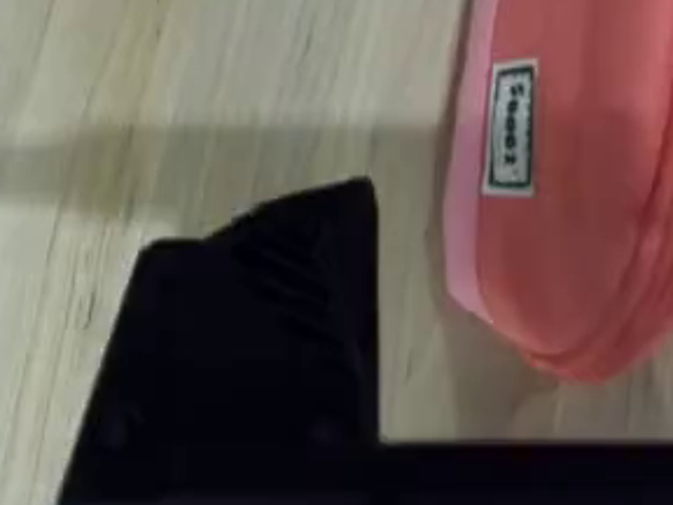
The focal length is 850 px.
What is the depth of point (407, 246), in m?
0.267
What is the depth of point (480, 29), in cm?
26.1
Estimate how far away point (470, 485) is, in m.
0.090
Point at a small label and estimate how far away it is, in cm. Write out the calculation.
Location: (512, 75)
Edge pixels: (509, 195), (512, 62)
Apparent size = √((512 - 509)² + (195 - 62)²) = 133 px
True size ≈ 3.8 cm
Distance from the camera = focal length · true size / apparent size = 850 · 3.8 / 133 = 24.3 cm
